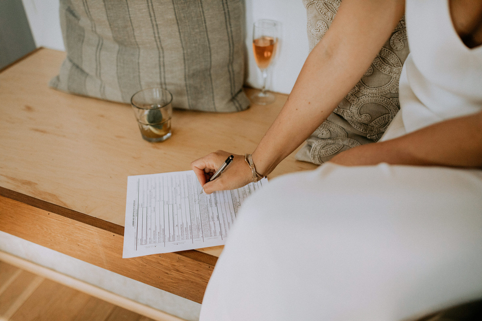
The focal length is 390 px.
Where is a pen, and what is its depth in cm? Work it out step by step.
Position in the image: (220, 169)
Endpoints: (199, 193), (232, 156)
Span in the image = √((232 - 199)² + (193 - 156)²) = 50 px
Actual span ≈ 8.4 cm
Depth = focal length · actual span / span in the image = 390 · 8.4 / 50 = 65.5 cm
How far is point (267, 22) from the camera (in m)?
0.90
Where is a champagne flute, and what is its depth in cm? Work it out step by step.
Position in the image: (264, 54)
Endpoints: (262, 104), (265, 18)
Span in the image = √((265 - 262)² + (104 - 18)²) = 86 px
Actual span ≈ 19.3 cm
Depth = focal length · actual span / span in the image = 390 · 19.3 / 86 = 87.5 cm
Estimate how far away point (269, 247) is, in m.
0.44
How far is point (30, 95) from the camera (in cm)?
98.0
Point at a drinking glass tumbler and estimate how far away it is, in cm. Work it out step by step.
Position in the image: (153, 113)
Endpoints: (149, 88), (157, 141)
Span in the image = √((157 - 149)² + (141 - 88)²) = 54 px
Actual span ≈ 11.3 cm
Depth = focal length · actual span / span in the image = 390 · 11.3 / 54 = 81.6 cm
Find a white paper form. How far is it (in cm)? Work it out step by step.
Position in the image: (177, 213)
Endpoints: (125, 222), (267, 182)
Span in the image = √((267 - 125)² + (222 - 182)²) = 148 px
Actual span ≈ 25.1 cm
Depth = focal length · actual span / span in the image = 390 · 25.1 / 148 = 66.1 cm
